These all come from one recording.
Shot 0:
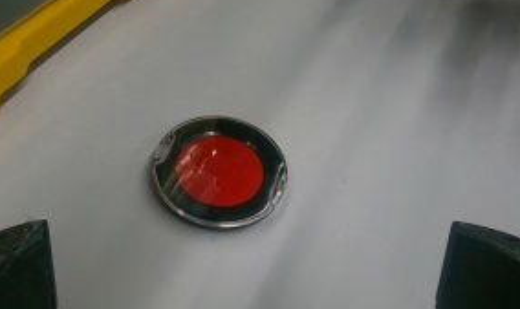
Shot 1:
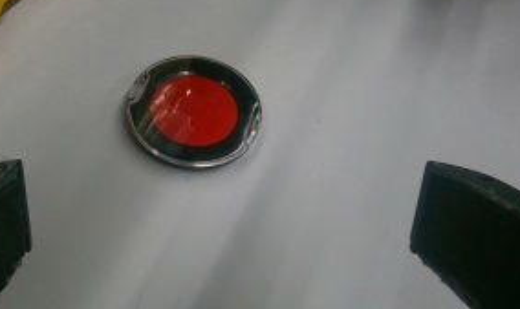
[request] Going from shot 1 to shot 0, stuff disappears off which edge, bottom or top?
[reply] bottom
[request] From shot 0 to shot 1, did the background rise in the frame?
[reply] yes
